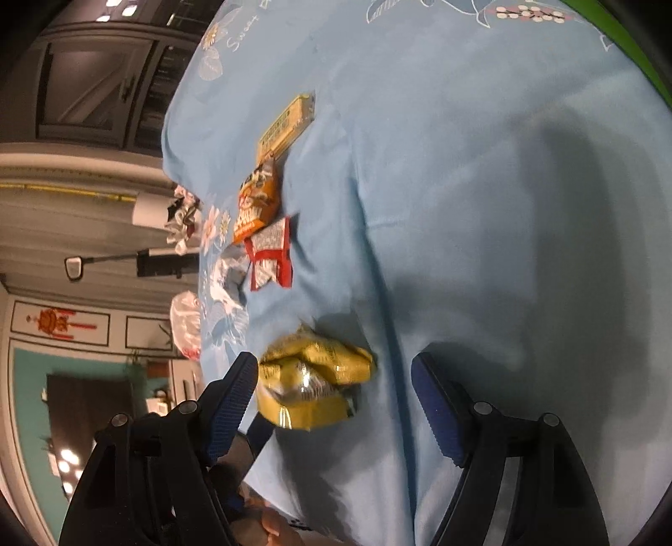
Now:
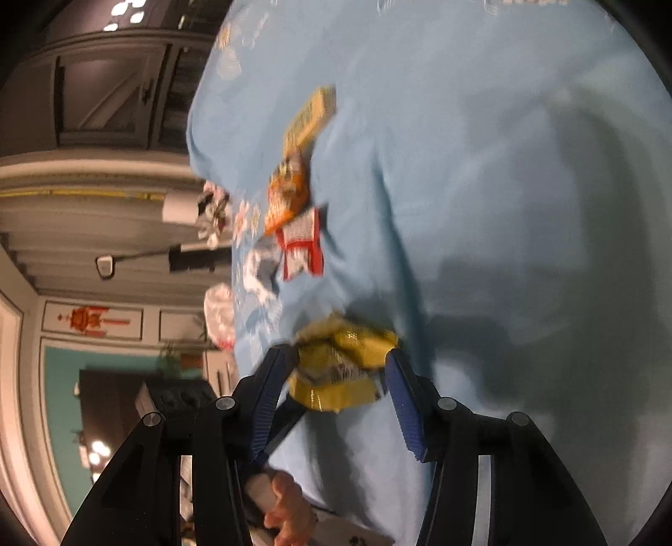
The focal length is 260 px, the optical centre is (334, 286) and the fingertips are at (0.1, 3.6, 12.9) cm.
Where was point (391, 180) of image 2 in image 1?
[366, 191]
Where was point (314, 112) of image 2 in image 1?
[291, 118]
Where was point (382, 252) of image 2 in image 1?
[354, 265]
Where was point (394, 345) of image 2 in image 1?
[367, 361]
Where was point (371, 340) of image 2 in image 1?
[343, 357]
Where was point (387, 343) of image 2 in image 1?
[360, 359]
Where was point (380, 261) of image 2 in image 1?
[352, 274]
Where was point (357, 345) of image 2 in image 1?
[328, 361]
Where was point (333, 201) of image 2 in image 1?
[304, 211]
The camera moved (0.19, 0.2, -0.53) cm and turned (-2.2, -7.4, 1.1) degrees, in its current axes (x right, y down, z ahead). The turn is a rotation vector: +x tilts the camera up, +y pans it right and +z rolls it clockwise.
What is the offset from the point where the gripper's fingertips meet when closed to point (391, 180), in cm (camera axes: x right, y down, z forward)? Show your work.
Same point in image 1: (366, 191)
Lens distortion: small
Corrected for the turn = (366, 191) rotated by (2.2, 7.4, -1.1) degrees = (400, 176)
Parallax in x = 400 - 391 = 9 px, too small to triangulate
Depth ≈ 15.5 cm
Right of the camera ≈ 3.7 cm
Down from the camera ≈ -6.9 cm
Offset = (right, down, depth) - fingertips = (3.7, -6.9, 15.5) - (0.1, 3.6, 12.9) = (3.6, -10.5, 2.6) cm
Would closing now pinch that exact spot? no
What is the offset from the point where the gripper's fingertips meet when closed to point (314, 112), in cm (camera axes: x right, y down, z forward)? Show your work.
Same point in image 1: (291, 118)
Lens distortion: too large to triangulate
Depth ≈ 23.6 cm
Right of the camera ≈ -2.1 cm
Down from the camera ≈ -19.0 cm
Offset = (right, down, depth) - fingertips = (-2.1, -19.0, 23.6) - (0.1, 3.6, 12.9) = (-2.2, -22.6, 10.7) cm
Would closing now pinch that exact spot? no
